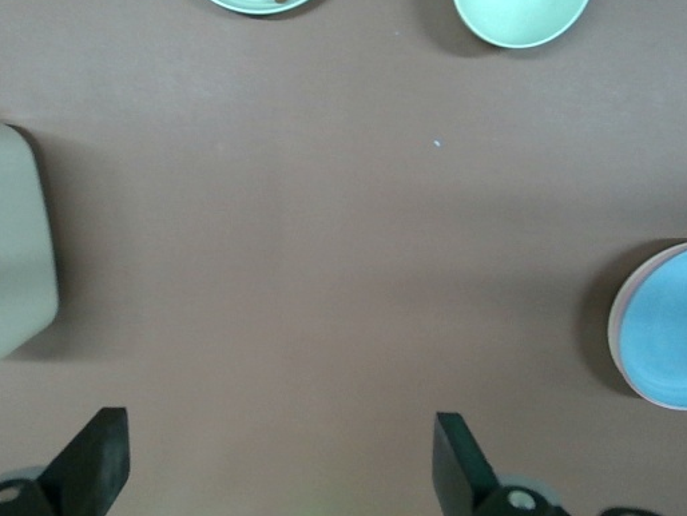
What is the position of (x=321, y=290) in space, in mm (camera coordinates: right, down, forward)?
(-27, 38, 615)

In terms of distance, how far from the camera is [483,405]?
2.144 feet

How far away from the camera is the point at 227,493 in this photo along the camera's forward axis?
68.0cm

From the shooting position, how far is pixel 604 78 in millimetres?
564

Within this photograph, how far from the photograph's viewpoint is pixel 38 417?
650 mm

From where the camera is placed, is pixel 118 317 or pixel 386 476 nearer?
pixel 118 317

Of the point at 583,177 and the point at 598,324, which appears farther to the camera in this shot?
the point at 598,324

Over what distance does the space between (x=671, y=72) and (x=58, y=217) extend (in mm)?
703

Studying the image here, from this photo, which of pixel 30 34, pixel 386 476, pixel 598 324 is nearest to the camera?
pixel 30 34

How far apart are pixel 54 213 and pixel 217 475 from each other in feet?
1.27

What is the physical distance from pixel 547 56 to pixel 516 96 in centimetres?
5.1

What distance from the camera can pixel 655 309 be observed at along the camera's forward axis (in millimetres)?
606

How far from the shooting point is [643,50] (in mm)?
558

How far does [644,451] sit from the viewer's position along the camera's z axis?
0.67 m

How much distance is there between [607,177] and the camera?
589mm

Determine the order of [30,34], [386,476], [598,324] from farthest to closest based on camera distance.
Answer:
[386,476], [598,324], [30,34]

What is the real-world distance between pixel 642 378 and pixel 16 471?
79.2cm

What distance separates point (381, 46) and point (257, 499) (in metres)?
0.58

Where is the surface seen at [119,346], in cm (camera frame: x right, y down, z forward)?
(-27.8, 11.0, 62.8)

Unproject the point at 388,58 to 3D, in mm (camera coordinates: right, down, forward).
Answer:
(48, -215, 554)

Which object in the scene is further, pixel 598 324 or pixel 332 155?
pixel 598 324

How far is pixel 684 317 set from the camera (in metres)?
0.61

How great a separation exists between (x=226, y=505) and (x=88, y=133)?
0.50 metres
